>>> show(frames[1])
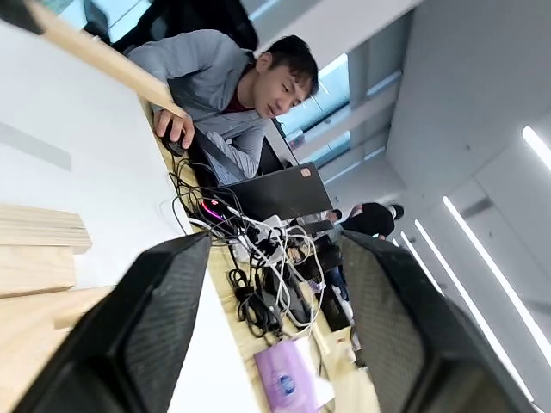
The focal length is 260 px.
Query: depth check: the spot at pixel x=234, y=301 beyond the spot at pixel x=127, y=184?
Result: yes
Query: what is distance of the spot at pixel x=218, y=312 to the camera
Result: Maybe 41.2cm.
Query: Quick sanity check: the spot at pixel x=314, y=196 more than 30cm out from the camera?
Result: yes
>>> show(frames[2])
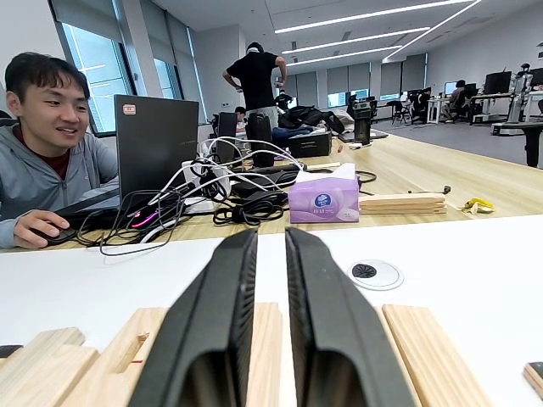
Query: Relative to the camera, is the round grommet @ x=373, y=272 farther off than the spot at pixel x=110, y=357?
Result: yes
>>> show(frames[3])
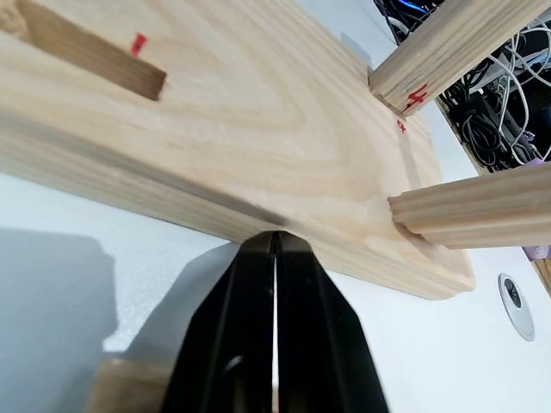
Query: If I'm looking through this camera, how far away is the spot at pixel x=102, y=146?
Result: 6.5cm, roughly.
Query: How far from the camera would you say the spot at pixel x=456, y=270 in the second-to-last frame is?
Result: 28.1cm, roughly.
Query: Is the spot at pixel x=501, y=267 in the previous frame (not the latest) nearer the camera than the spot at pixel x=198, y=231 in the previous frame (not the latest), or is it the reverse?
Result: The spot at pixel x=501, y=267 in the previous frame (not the latest) is the nearer one.
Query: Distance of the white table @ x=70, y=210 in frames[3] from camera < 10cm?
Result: yes
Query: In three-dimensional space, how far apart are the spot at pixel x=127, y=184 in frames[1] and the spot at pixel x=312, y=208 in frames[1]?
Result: That's roughly 56.5cm.
